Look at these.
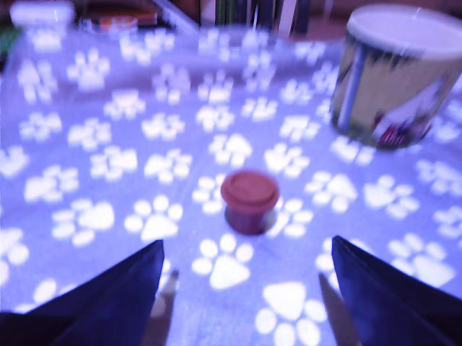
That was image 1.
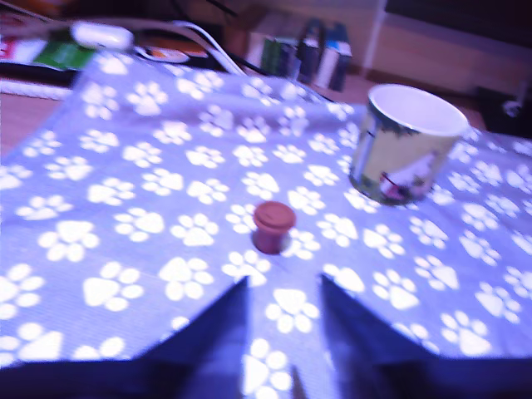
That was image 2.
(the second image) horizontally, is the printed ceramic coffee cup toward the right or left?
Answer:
right
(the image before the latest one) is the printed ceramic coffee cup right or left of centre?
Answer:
right
